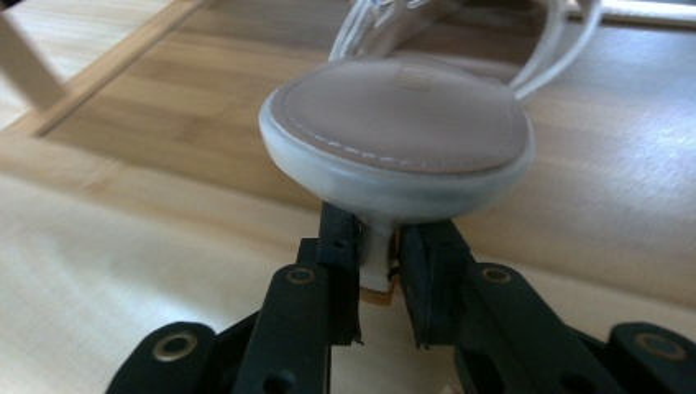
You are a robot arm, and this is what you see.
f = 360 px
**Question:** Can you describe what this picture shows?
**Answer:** My black gripper is holding a pale object with a rounded, stitched beige top above a light wooden surface, with white straps or cords behind it.

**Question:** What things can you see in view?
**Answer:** Black gripper fingers, a pale object with a stitched beige top, white straps or cords, and light wooden surfaces.

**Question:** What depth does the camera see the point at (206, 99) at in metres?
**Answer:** approx. 0.199 m

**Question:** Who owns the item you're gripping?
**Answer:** I can't tell from the photo.

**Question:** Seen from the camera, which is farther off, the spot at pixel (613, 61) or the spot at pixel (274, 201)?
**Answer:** the spot at pixel (613, 61)

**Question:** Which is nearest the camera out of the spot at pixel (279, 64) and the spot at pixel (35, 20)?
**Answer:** the spot at pixel (279, 64)

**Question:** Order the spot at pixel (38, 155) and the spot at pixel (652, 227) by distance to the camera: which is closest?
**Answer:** the spot at pixel (652, 227)

